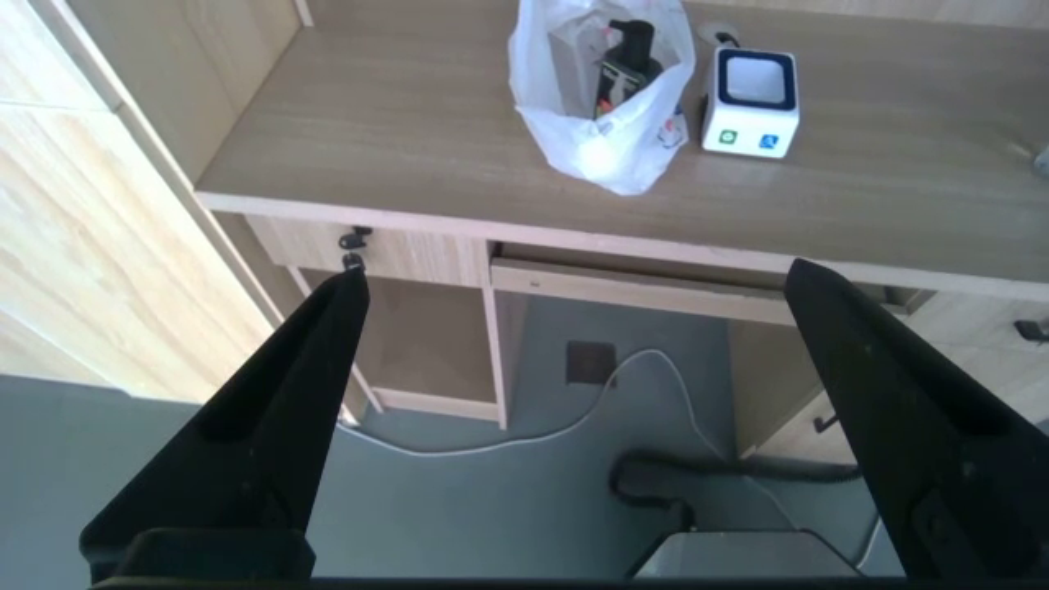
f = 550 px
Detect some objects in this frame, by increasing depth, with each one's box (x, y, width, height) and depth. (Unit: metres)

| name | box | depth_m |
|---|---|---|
| white box | [702, 46, 98, 113] | 0.564 |
| white plastic bag | [510, 0, 185, 195] | 0.680 |

